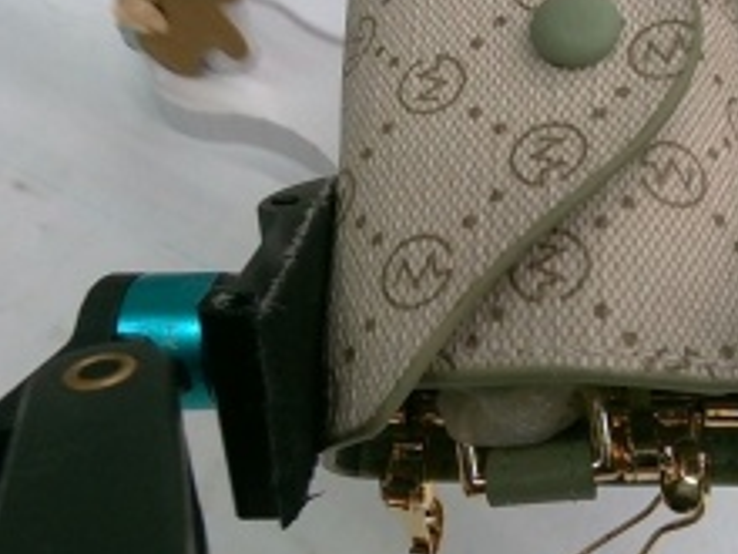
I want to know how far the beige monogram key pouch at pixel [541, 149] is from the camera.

0.089 meters

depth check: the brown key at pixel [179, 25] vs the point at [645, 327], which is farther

The brown key at pixel [179, 25]

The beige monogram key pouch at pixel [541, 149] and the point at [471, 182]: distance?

0.010 meters

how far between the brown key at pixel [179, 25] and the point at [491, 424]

0.185 meters

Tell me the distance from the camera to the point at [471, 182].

0.091 meters

